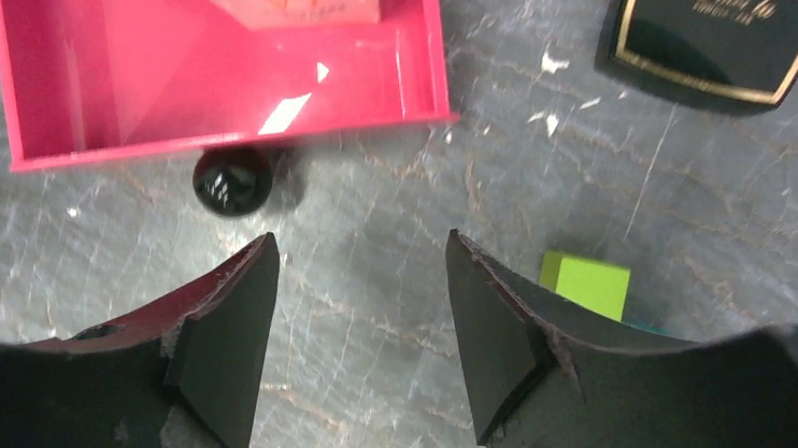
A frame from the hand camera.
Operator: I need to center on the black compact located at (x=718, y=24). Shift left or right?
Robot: right
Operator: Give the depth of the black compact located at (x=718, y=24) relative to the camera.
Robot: ~16.6 cm
